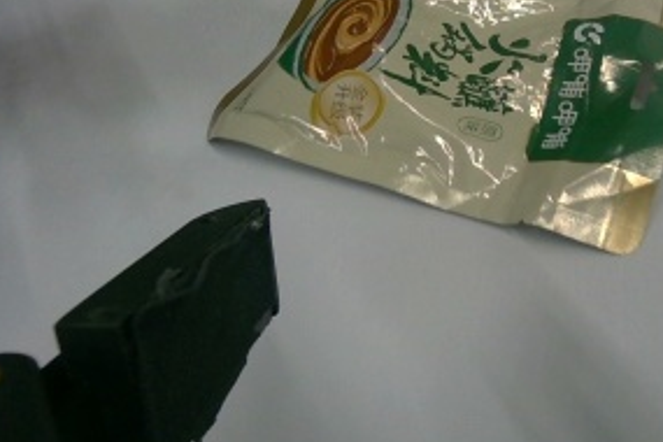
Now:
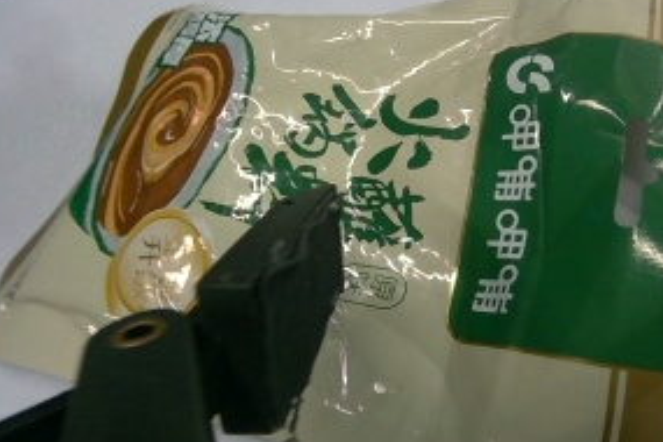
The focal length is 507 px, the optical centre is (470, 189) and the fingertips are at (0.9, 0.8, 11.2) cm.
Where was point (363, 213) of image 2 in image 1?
[476, 94]
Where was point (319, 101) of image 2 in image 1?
[452, 29]
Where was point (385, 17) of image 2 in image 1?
out of view
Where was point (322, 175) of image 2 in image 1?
[452, 70]
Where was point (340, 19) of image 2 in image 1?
out of view
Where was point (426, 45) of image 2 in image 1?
[523, 9]
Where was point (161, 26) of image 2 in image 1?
out of view
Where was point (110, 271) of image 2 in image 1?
[314, 100]
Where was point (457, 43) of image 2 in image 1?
[542, 10]
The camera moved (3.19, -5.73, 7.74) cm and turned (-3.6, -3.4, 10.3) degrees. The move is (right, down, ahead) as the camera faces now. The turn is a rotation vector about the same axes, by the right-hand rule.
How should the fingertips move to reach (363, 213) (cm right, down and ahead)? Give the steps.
Match in image 1: (476, 94)
Lens distortion: small
With the camera's turn undone = (476, 94) rotated by (3.6, 3.4, -10.3) degrees = (486, 58)
Shift in y = 58 − 213 = -155 px
Pixels from centre = 58 − 189 = -131 px
Depth = (focal length × move down − pixels from centre × move ahead) / shift = (507 × (-5.73) − (-131) × 7.74) / (-155) = (-2905.11 − (-1013.94)) / (-155) = -1891.17 / (-155) = 12.2 cm
Right of the camera = (x − centre x) × depth / focal length = (363 − 470) × 12.2 / 507 = -2.6 cm
Down from the camera = (y − centre y) × depth / focal length = (213 − 189) × 12.2 / 507 = 0.6 cm
Offset = (right, down, depth) − fingertips = (-2.6, 0.6, 12.2) − (0.9, 0.8, 11.2) = (-3.5, -0.2, 1.0) cm
Between the fingers? maybe
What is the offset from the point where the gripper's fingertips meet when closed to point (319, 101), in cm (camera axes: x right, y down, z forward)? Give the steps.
Match in image 1: (452, 29)
Lens distortion: small
With the camera's turn undone = (452, 29) rotated by (3.6, 3.4, -10.3) degrees = (450, -3)
Shift in x = 450 − 319 = 131 px
Pixels from centre = 450 − 470 = -20 px
Depth = (focal length × move right − pixels from centre × move ahead) / shift = (507 × 3.19 − (-20) × 7.74) / 131 = (1617.33 − (-154.8)) / 131 = 1772.13 / 131 = 13.5 cm
Right of the camera = (x − centre x) × depth / focal length = (319 − 470) × 13.5 / 507 = -4.0 cm
Down from the camera = (y − centre y) × depth / focal length = (101 − 189) × 13.5 / 507 = -2.3 cm
Offset = (right, down, depth) − fingertips = (-4.0, -2.3, 13.5) − (0.9, 0.8, 11.2) = (-4.9, -3.1, 2.3) cm
Between the fingers? no
